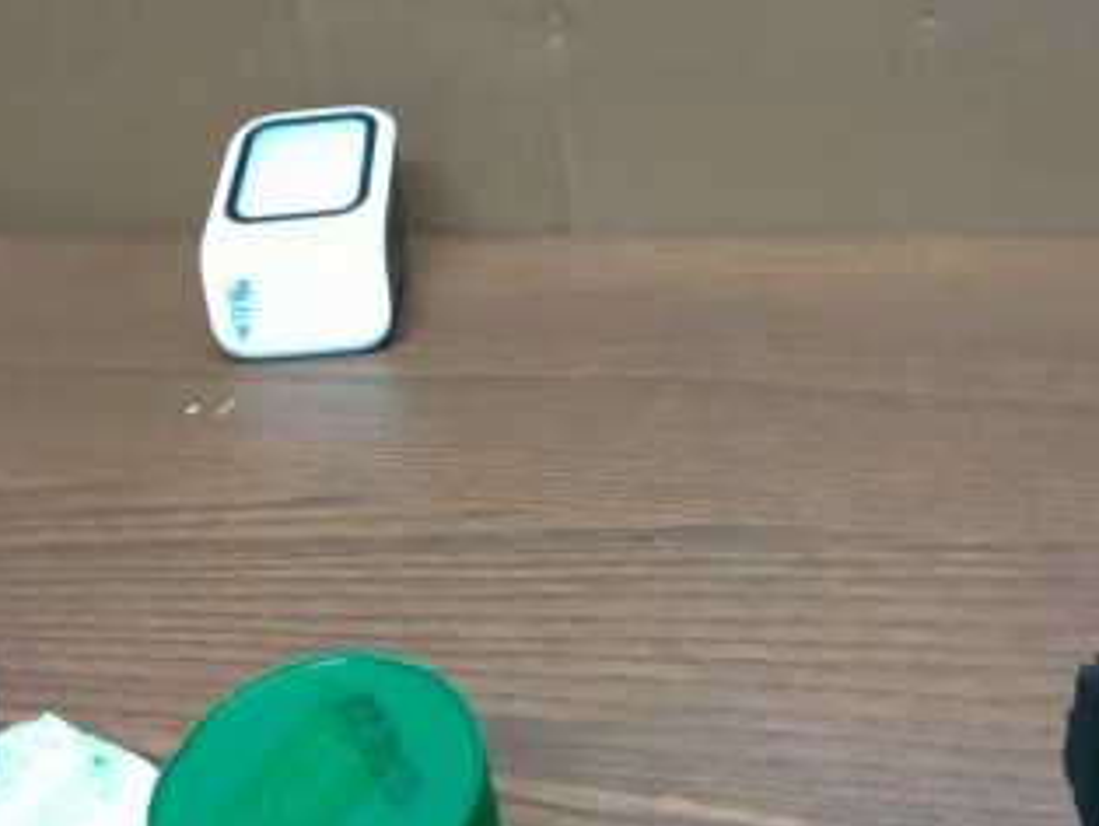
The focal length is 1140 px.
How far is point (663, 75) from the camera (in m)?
0.60
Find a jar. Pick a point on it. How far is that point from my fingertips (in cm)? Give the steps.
Where the fingertips would meet: at (530, 700), depth ≈ 9.5 cm
Jar: at (320, 817), depth ≈ 21.1 cm
Forward = object depth - fingertip depth = 21.1 - 9.5 = 11.6 cm
Right of the fingertips ≈ -3.9 cm
Down from the fingertips ≈ 6.5 cm
Straight-line distance = sqrt(forward^2 + right^2 + down^2) = sqrt(11.6^2 + (-3.9)^2 + 6.5^2) = 13.9 cm
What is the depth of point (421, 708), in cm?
23.0
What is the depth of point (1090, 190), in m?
0.57
